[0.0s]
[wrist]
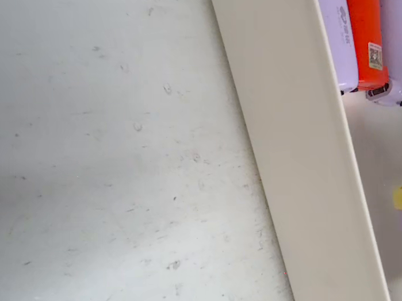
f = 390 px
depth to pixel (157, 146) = 19.4 cm
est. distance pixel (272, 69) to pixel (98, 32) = 7.8 cm
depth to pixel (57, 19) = 18.3 cm
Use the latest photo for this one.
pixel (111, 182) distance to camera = 18.1 cm
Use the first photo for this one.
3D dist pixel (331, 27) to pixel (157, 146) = 11.4 cm
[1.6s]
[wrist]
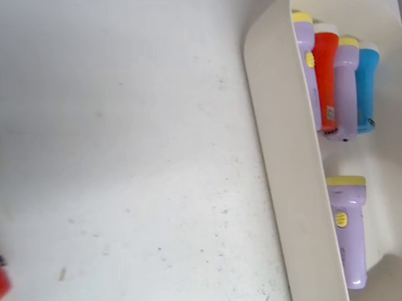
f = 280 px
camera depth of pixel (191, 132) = 25.5 cm
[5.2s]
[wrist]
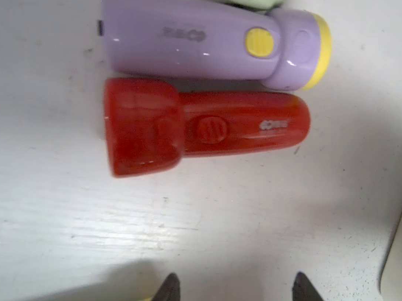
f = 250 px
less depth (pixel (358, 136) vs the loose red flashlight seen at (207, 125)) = The loose red flashlight seen at (207, 125)
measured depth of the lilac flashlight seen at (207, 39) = 11.6 cm
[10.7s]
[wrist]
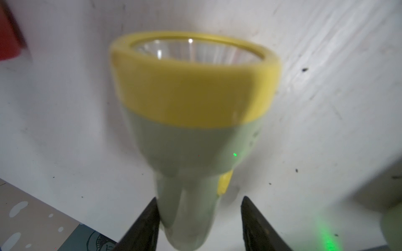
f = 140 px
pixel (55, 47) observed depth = 8.2 cm
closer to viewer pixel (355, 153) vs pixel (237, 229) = Pixel (355, 153)
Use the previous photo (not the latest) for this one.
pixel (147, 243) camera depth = 17.4 cm
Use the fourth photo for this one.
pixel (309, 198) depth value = 8.9 cm
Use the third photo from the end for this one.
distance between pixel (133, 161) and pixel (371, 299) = 34.0 cm
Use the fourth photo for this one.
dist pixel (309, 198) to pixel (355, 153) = 3.8 cm
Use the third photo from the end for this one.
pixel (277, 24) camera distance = 24.8 cm
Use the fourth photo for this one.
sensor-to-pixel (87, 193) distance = 18.2 cm
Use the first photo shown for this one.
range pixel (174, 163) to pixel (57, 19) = 7.3 cm
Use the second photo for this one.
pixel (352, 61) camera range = 34.5 cm
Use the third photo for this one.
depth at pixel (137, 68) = 11.7 cm
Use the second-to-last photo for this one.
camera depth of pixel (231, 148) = 13.5 cm
